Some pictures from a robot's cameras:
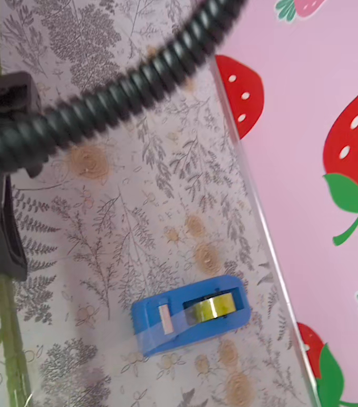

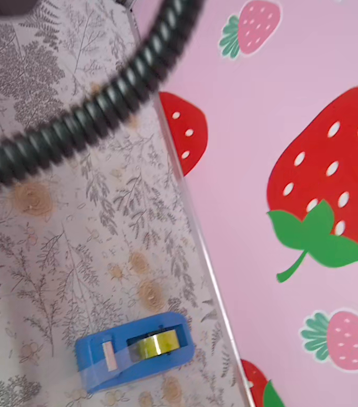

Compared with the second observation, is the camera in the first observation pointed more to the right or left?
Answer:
left
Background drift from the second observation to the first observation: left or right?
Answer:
right
